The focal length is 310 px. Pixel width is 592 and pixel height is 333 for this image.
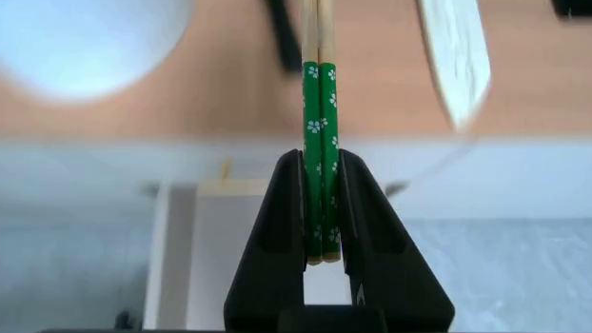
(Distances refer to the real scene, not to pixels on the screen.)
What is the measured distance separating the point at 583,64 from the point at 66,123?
0.415m

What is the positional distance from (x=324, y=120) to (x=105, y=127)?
0.179 metres

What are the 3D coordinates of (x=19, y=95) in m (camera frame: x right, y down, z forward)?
(-0.199, -0.051, 0.224)

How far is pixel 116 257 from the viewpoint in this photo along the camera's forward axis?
0.923m

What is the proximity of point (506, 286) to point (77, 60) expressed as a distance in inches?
47.55

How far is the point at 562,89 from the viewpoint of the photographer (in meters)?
0.257

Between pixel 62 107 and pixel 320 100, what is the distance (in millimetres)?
204

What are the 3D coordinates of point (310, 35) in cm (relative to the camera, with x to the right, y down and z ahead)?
(0.6, -5.4, 12.7)

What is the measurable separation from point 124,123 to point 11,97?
83 mm

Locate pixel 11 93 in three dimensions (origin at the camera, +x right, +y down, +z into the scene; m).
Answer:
(-0.205, -0.053, 0.224)

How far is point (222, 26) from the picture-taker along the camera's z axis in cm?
25.1

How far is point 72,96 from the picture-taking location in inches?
8.71

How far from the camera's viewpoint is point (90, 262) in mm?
918

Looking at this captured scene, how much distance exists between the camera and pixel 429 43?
0.842 feet

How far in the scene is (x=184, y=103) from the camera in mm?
229

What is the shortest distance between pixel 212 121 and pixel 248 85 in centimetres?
4.0

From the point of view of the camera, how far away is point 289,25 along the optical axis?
24.1 cm

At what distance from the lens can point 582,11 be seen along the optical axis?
277 millimetres
